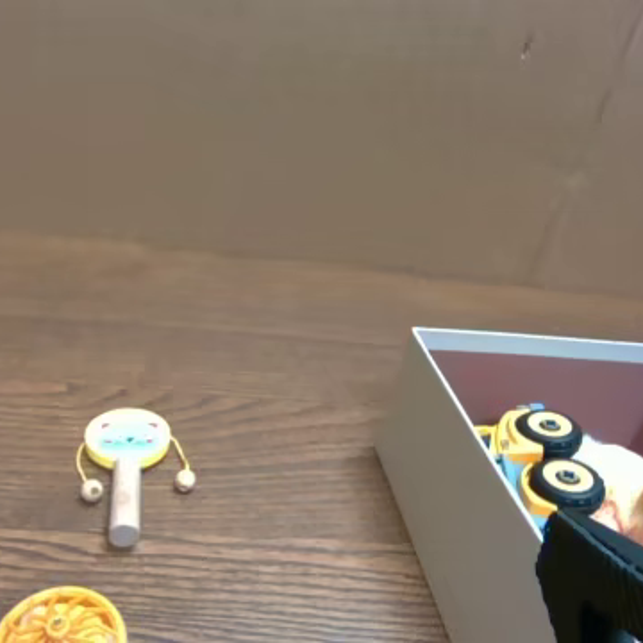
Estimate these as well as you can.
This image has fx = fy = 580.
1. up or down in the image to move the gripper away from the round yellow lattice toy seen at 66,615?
up
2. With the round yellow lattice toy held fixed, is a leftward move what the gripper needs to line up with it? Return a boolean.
true
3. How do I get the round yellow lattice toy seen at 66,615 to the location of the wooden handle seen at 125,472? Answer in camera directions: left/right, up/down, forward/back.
right by 0.4cm, up by 3.5cm and forward by 8.4cm
